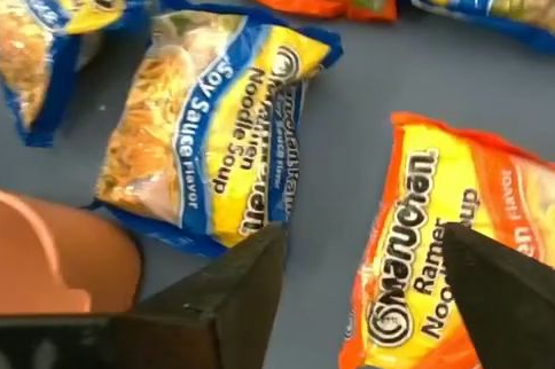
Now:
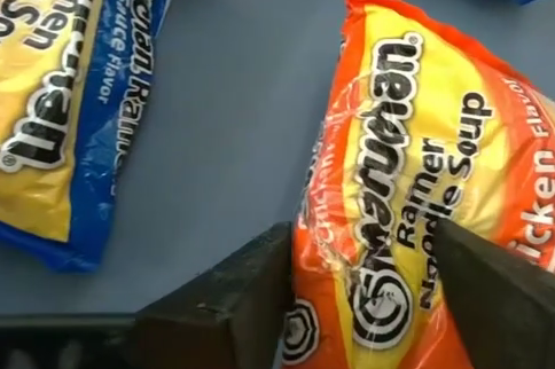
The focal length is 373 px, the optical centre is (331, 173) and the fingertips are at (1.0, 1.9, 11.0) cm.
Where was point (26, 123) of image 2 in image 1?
[248, 212]
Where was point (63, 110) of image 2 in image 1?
[262, 203]
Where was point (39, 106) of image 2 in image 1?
[252, 203]
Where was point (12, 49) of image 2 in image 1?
[235, 172]
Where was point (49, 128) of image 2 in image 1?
[258, 213]
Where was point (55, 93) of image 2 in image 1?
[258, 195]
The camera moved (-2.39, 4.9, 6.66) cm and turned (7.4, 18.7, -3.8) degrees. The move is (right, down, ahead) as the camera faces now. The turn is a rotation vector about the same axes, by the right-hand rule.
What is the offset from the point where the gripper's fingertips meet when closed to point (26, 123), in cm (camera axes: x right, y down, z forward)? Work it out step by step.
Match in image 1: (248, 212)
Lens distortion: small
With the camera's turn undone = (248, 212) rotated by (-7.4, -18.7, 3.8) degrees = (96, 260)
Shift in y = 260 − 123 = 137 px
Pixels from centre = 260 − 173 = 87 px
Depth = (focal length × move down − pixels from centre × move ahead) ÷ shift = (373 × 4.9 − 87 × 6.66) ÷ 137 = (1827.7 − 579.42) ÷ 137 = 1248.28 ÷ 137 = 9.1 cm
Right of the camera = (x − centre x) × depth ÷ focal length = (26 − 331) × 9.1 ÷ 373 = -7.4 cm
Down from the camera = (y − centre y) × depth ÷ focal length = (123 − 173) × 9.1 ÷ 373 = -1.2 cm
Offset = (right, down, depth) − fingertips = (-7.4, -1.2, 9.1) − (1.0, 1.9, 11.0) = (-8.4, -3.1, -1.9) cm
Between the fingers? no
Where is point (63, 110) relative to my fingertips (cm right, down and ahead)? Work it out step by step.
Match in image 1: (262, 203)
Lens distortion: small
With the camera's turn undone = (262, 203) rotated by (-7.4, -18.7, 3.8) degrees = (116, 250)
Shift in y = 250 − 110 = 140 px
Pixels from centre = 250 − 173 = 77 px
Depth = (focal length × move down − pixels from centre × move ahead) ÷ shift = (373 × 4.9 − 77 × 6.66) ÷ 140 = (1827.7 − 512.82) ÷ 140 = 1314.88 ÷ 140 = 9.4 cm
Right of the camera = (x − centre x) × depth ÷ focal length = (63 − 331) × 9.4 ÷ 373 = -6.8 cm
Down from the camera = (y − centre y) × depth ÷ focal length = (110 − 173) × 9.4 ÷ 373 = -1.6 cm
Offset = (right, down, depth) − fingertips = (-6.8, -1.6, 9.4) − (1.0, 1.9, 11.0) = (-7.8, -3.5, -1.6) cm
Between the fingers? no
